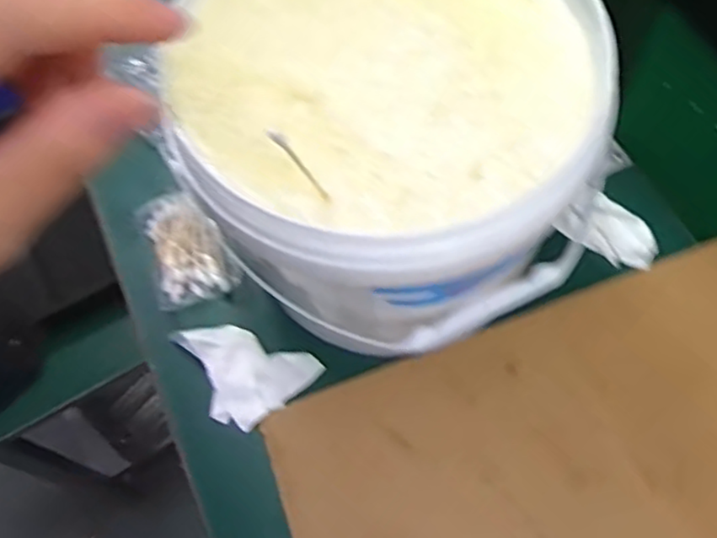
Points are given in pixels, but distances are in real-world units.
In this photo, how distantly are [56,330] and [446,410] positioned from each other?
0.475 m

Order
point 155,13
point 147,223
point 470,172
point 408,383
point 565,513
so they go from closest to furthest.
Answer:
point 155,13
point 470,172
point 565,513
point 408,383
point 147,223

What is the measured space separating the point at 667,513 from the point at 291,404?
0.244 metres

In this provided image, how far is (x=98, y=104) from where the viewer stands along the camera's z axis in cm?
16.6

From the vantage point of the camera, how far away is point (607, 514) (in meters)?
0.402

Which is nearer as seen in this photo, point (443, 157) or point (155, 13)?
point (155, 13)

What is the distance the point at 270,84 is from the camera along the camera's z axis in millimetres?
363

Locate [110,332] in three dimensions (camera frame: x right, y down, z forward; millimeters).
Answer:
(-270, 69, 753)

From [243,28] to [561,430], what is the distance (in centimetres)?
30.5

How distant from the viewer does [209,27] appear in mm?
366

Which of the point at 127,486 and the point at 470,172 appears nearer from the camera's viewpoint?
the point at 470,172

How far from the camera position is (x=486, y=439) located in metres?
0.425

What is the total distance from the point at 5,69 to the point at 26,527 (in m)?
1.148

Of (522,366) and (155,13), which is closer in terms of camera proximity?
(155,13)

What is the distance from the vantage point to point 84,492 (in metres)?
1.148

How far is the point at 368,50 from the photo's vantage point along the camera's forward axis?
1.175 ft

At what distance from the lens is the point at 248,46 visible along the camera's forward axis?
367 millimetres

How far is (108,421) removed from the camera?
1.075 meters

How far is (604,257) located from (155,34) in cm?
39.0

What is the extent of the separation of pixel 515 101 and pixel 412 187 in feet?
0.246

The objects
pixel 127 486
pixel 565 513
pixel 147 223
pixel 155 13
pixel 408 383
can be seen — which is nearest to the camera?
pixel 155 13

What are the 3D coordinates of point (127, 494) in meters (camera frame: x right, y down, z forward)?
(-0.394, 0.386, 1.179)

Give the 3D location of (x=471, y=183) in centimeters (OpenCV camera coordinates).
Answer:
(5.5, -4.1, 32.4)
